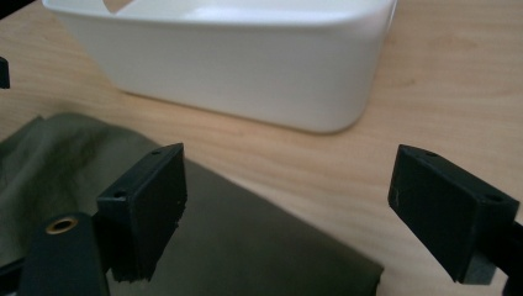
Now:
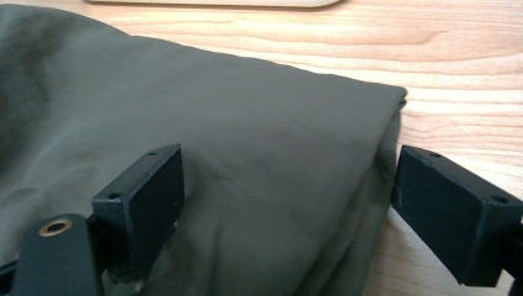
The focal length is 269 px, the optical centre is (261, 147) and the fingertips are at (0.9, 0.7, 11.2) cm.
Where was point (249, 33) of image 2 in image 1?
[258, 151]
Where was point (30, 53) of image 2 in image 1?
[67, 170]
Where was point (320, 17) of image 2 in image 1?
[322, 143]
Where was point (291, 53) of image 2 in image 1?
[293, 181]
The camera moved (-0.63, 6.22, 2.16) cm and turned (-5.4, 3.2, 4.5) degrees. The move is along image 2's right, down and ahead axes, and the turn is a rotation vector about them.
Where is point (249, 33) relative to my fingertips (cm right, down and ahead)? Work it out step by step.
Same point in image 1: (258, 151)
Lens distortion: small
With the camera's turn undone = (258, 151) rotated by (5.4, -3.2, -4.5) degrees = (242, 126)
Shift in y = 126 - 33 = 93 px
Pixels from centre = 126 - 147 = -21 px
Depth = (focal length * move down - pixels from centre * move ahead) / shift = (269 * 6.22 - (-21) * 2.16) / 93 = (1673.18 - (-45.36)) / 93 = 1718.54 / 93 = 18.5 cm
Right of the camera = (x - centre x) * depth / focal length = (249 - 261) * 18.5 / 269 = -0.8 cm
Down from the camera = (y - centre y) * depth / focal length = (33 - 147) * 18.5 / 269 = -7.8 cm
From the fingertips = (right, down, depth) - fingertips = (-0.8, -7.8, 18.5) - (0.9, 0.7, 11.2) = (-1.7, -8.5, 7.3) cm
Between the fingers? no
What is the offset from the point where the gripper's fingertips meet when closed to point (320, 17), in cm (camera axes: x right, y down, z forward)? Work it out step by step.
Same point in image 1: (322, 143)
Lens distortion: small
With the camera's turn undone = (322, 143) rotated by (5.4, -3.2, -4.5) degrees = (305, 114)
Shift in y = 114 - 17 = 97 px
Pixels from centre = 114 - 147 = -33 px
Depth = (focal length * move down - pixels from centre * move ahead) / shift = (269 * 6.22 - (-33) * 2.16) / 97 = (1673.18 - (-71.28)) / 97 = 1744.46 / 97 = 18.0 cm
Right of the camera = (x - centre x) * depth / focal length = (320 - 261) * 18.0 / 269 = 3.9 cm
Down from the camera = (y - centre y) * depth / focal length = (17 - 147) * 18.0 / 269 = -8.7 cm
From the fingertips = (right, down, depth) - fingertips = (3.9, -8.7, 18.0) - (0.9, 0.7, 11.2) = (3.0, -9.4, 6.8) cm
Between the fingers? no
